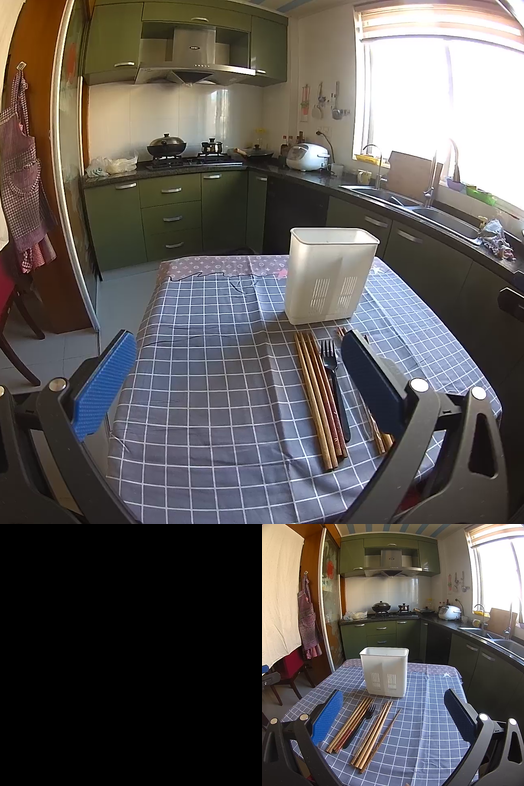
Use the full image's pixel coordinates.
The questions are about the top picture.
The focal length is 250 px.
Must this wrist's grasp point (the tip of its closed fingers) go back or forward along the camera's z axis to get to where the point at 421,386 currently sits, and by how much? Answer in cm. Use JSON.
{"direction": "back", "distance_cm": 6.4}

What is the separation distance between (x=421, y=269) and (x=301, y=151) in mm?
1215

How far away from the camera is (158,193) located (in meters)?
1.60

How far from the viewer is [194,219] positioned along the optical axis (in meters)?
1.84

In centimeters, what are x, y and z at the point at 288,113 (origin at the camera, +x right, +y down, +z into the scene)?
(27.3, -137.1, 199.3)

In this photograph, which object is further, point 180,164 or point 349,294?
point 180,164

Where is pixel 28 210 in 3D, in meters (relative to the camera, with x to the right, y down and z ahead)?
(-1.020, -0.234, 0.711)

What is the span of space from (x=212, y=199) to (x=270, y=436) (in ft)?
5.88

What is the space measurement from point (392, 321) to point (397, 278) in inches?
7.81

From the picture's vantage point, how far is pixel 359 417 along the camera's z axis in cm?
25.9

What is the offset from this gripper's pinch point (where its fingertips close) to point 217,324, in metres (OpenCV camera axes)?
(-0.063, 0.070, 0.280)

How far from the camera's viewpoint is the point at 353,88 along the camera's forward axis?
4.690 ft

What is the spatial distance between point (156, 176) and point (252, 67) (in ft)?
4.13

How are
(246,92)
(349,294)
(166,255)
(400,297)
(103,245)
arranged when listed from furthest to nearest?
1. (246,92)
2. (166,255)
3. (103,245)
4. (400,297)
5. (349,294)

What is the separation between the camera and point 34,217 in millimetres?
748

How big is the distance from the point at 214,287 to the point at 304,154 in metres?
1.48

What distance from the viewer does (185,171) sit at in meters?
1.63

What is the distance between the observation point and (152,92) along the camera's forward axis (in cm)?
162.8

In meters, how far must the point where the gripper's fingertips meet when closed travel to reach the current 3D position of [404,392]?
0.09

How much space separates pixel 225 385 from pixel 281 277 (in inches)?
11.91

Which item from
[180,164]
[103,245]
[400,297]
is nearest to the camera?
[400,297]

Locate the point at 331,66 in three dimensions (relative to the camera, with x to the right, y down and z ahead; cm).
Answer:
(60.9, -157.0, 148.6)

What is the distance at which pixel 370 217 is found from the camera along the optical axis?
1.05 m

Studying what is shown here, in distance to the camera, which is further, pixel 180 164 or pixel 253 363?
pixel 180 164

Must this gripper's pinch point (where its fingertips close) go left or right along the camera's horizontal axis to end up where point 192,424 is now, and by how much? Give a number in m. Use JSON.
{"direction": "left", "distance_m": 0.066}

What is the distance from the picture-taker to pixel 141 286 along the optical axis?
5.451ft

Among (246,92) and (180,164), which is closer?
(180,164)
